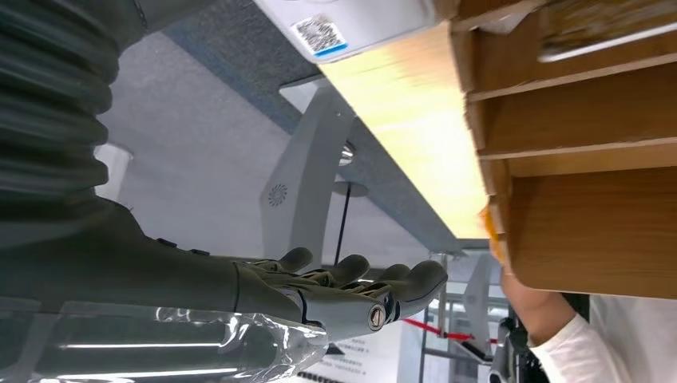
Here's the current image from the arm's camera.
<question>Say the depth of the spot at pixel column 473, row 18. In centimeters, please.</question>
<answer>Roughly 8.8 cm.</answer>
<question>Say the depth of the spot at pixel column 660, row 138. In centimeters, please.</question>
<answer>Roughly 9.0 cm.</answer>
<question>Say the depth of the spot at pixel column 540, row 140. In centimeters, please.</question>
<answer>Roughly 10.8 cm.</answer>
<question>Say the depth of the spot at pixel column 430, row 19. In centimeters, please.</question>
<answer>Roughly 15.1 cm.</answer>
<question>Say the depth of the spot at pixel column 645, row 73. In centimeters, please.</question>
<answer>Roughly 10.0 cm.</answer>
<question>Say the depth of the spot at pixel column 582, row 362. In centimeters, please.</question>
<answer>Roughly 47.5 cm.</answer>
